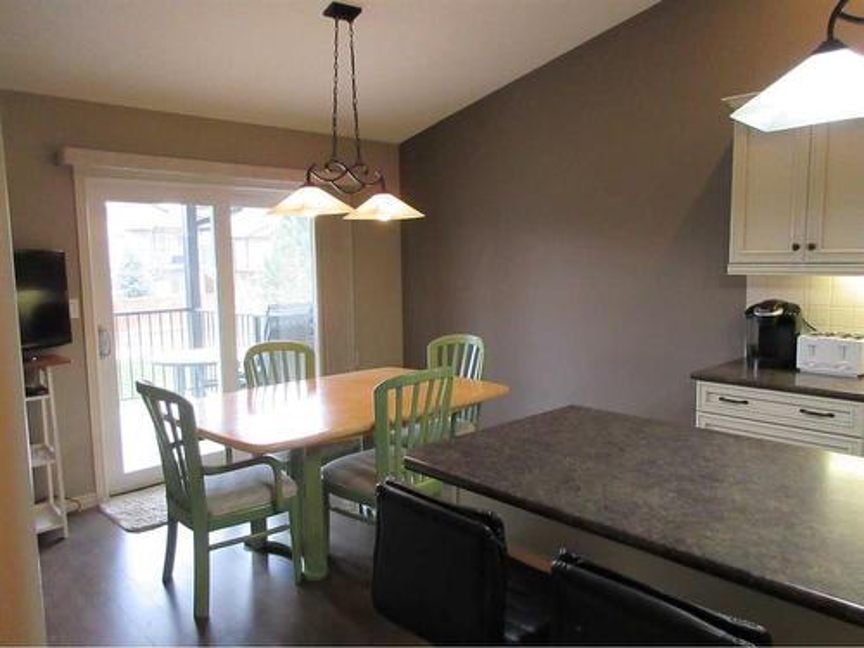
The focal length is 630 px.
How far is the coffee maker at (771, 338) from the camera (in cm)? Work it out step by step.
Edges: (775, 299), (775, 369)
True span ≈ 35.0 cm
Span in the image = 369 − 299 = 70 px
Distance from the camera = focal length × true span / span in the image = 630 × 35.0 / 70 = 315.0 cm
